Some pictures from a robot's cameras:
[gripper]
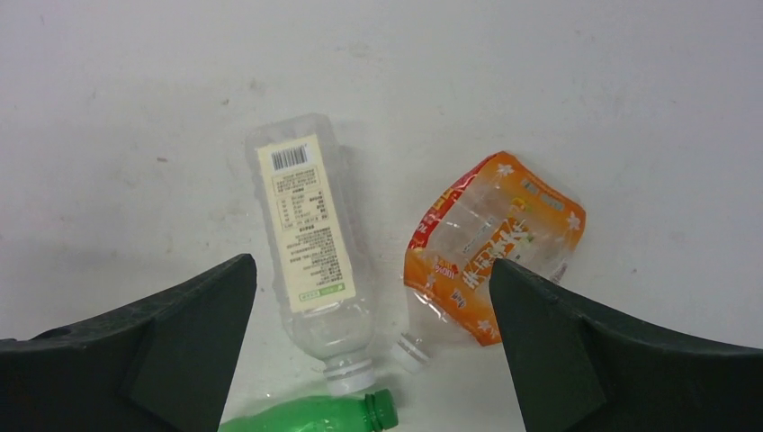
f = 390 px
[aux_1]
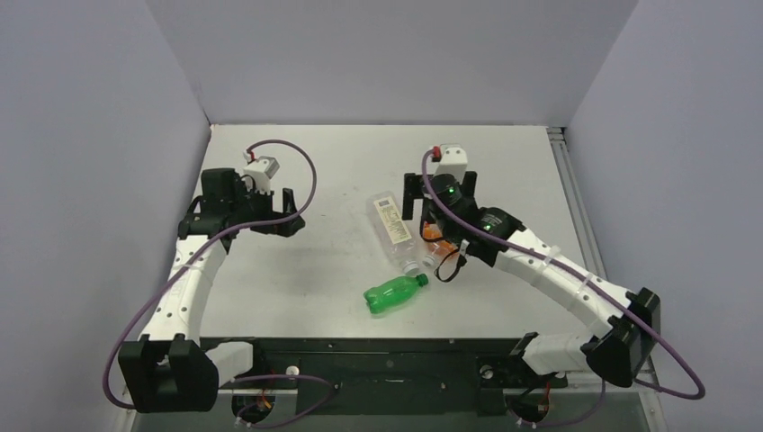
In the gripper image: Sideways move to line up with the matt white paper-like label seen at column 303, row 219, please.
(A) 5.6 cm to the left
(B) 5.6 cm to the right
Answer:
(A)
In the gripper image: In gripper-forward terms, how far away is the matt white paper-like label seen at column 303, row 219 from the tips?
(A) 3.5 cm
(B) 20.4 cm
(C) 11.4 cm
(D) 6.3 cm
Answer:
(C)
